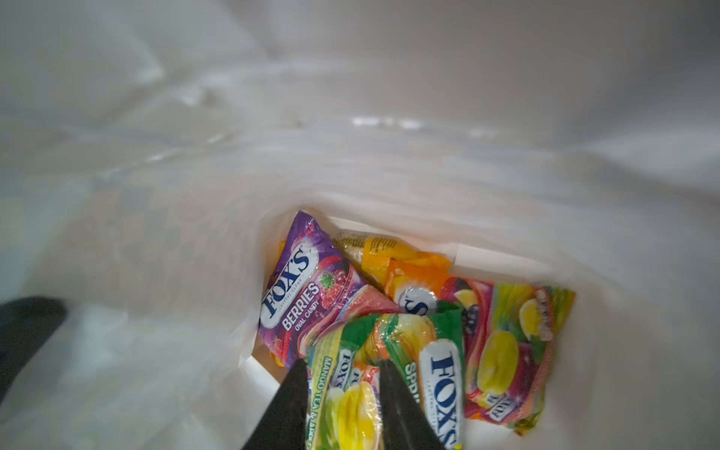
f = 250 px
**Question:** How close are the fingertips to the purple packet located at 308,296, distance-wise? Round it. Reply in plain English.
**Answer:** The straight-line distance between the gripper tips and the purple packet located at 308,296 is 16 centimeters.

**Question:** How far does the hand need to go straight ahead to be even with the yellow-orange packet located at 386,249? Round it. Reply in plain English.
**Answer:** The axial distance from the jaws to the yellow-orange packet located at 386,249 is 16 centimeters.

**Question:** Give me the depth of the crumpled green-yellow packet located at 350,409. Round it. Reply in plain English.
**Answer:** From where the picture was taken, the crumpled green-yellow packet located at 350,409 is about 19 centimeters away.

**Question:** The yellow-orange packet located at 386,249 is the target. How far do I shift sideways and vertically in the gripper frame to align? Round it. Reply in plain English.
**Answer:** To line the gripper up with the yellow-orange packet located at 386,249 in its own frame, it should move 4 centimeters right and 5 centimeters down.

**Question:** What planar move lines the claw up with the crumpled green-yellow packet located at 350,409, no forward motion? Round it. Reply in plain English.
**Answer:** Relative to where the gripper currently aims, the crumpled green-yellow packet located at 350,409 lies 1 centimeter right and 11 centimeters down.

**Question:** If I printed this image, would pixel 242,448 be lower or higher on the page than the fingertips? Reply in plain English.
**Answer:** In the image, pixel 242,448 appears lower than the fingertips.

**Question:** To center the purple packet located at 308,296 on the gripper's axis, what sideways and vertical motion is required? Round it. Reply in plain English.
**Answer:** The sideways and vertical offset from the gripper's axis to the purple packet located at 308,296 is 3 centimeters left and 8 centimeters down.

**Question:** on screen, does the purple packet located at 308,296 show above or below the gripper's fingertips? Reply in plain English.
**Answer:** In the photo, the purple packet located at 308,296 is above the gripper's fingertips.

